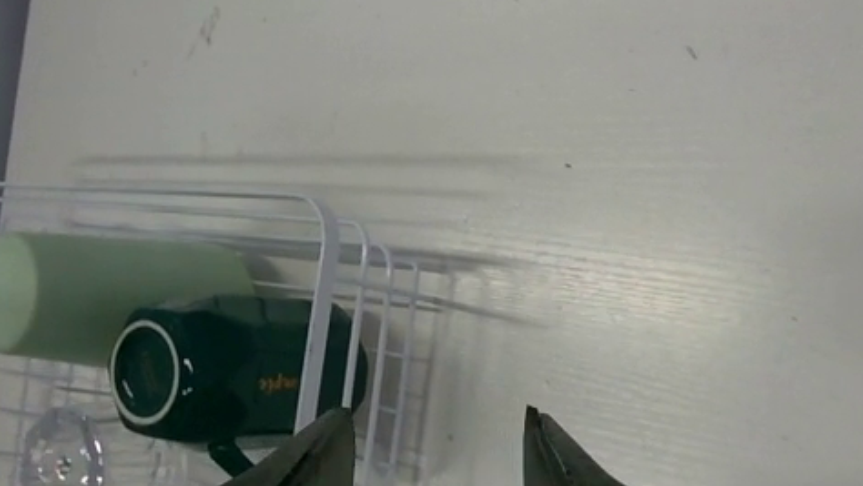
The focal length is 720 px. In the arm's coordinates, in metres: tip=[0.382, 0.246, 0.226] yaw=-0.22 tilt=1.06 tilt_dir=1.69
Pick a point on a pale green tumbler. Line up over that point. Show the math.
Pale green tumbler: pixel (51, 297)
Spot straight below the gripper: (691, 415)
Gap right in the image ≈ -0.260 m
Gap up in the image ≈ 0.057 m
Image right, in the arm's axes = (cos(yaw), sin(yaw)) = (cos(-0.22), sin(-0.22)) = (0.976, -0.218)
Image up, in the arm's axes = (-sin(yaw), cos(yaw)) = (0.218, 0.976)
Move = gap right × image right + gap up × image up = -0.260 × (0.976, -0.218) + 0.057 × (0.218, 0.976) = (-0.241, 0.112) m
Goal = tip + move = (0.382, 0.246) + (-0.241, 0.112) = (0.141, 0.358) m
Distance to move = √((-0.241)² + 0.112²) = 0.266 m
Already lined up (within 0.02 m)? 0.266 ≥ 0.02, so no
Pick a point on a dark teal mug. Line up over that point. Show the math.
Dark teal mug: pixel (204, 372)
Spot straight below the gripper: (691, 415)
Gap right in the image ≈ -0.176 m
Gap up in the image ≈ 0.020 m
Image right, in the arm's axes = (cos(yaw), sin(yaw)) = (cos(-0.22), sin(-0.22)) = (0.976, -0.218)
Image up, in the arm's axes = (-sin(yaw), cos(yaw)) = (0.218, 0.976)
Move = gap right × image right + gap up × image up = -0.176 × (0.976, -0.218) + 0.020 × (0.218, 0.976) = (-0.167, 0.058) m
Goal = tip + move = (0.382, 0.246) + (-0.167, 0.058) = (0.215, 0.304) m
Distance to move = √((-0.167)² + 0.058²) = 0.177 m
Already lined up (within 0.02 m)? 0.177 ≥ 0.02, so no
